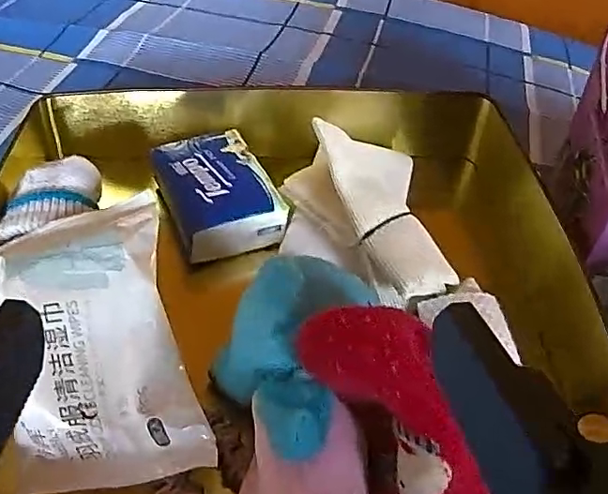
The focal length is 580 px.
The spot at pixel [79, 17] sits 453 mm from the camera.
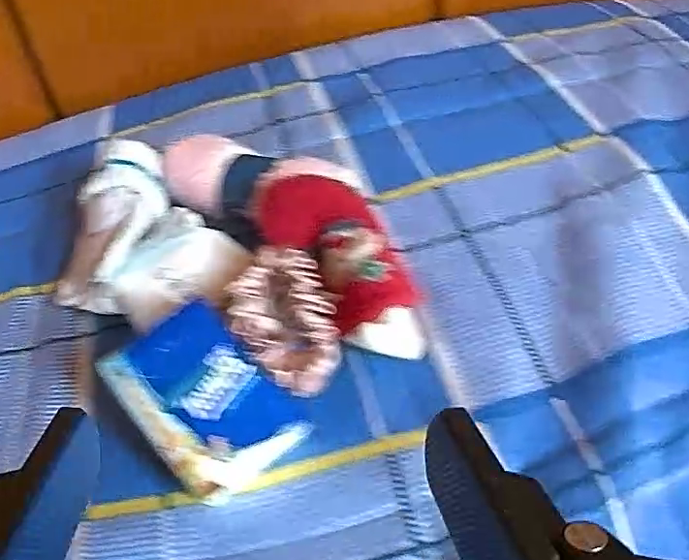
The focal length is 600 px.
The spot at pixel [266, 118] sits 432 mm from the camera.
